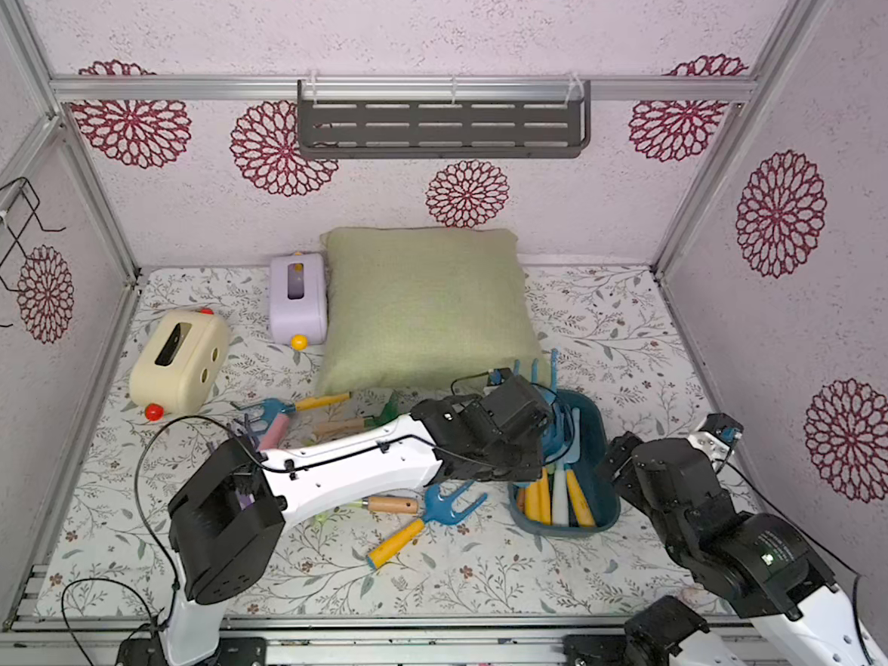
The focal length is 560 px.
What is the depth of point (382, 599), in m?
0.816
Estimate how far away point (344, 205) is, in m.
1.168
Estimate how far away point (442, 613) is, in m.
0.806
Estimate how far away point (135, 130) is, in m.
1.023
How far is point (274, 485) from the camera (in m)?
0.475
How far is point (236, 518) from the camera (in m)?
0.459
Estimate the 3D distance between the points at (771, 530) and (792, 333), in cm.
54.9
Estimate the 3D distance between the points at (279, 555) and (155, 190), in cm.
73.5
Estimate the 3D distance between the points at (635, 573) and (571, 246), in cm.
69.1
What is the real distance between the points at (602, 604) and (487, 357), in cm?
40.4
